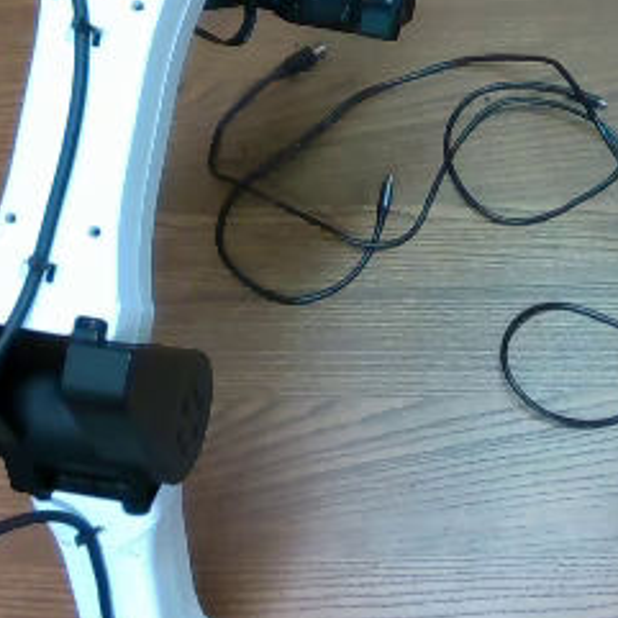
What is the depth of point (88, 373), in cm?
45.0
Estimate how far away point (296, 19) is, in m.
0.660
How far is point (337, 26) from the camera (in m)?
0.659
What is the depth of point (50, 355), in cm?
52.0
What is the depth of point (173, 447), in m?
0.517
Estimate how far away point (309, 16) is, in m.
0.654
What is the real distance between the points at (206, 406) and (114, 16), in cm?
19.2
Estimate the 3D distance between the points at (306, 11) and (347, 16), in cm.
2.4
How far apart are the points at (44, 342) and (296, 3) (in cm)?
23.5
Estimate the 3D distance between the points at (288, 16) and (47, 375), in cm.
24.7
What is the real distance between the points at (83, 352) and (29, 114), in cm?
9.9
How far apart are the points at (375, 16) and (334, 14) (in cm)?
2.6
